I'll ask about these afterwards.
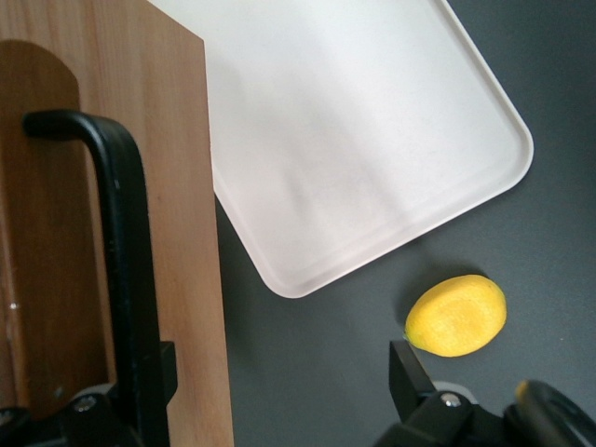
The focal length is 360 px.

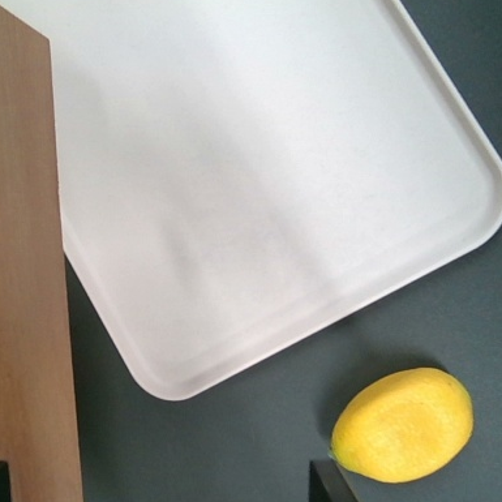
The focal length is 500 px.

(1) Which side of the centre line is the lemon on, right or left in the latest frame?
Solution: Right
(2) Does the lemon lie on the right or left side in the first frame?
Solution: Right
